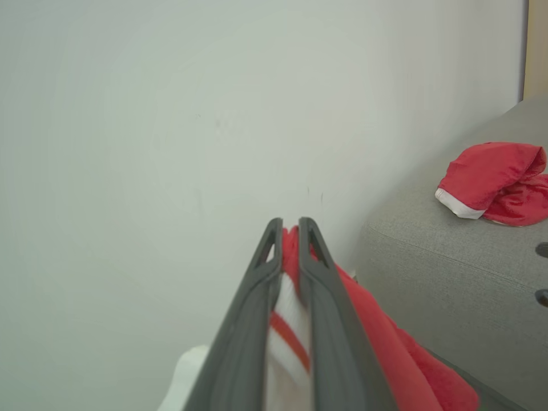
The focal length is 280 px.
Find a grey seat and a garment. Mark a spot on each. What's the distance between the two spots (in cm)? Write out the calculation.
Grey seat: at (453, 272), depth ≈ 44.0 cm
Garment: at (494, 187), depth ≈ 41.9 cm
Gap in the image plane ≈ 14.5 cm
Depth gap = 44.0 − 41.9 = 2.1 cm
Distance = √(gap in the image plane² + depth gap²) = √(14.5² + 2.1²) = 14.7 cm
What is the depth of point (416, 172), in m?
0.882
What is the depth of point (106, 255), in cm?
43.8
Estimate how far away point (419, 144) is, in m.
0.859
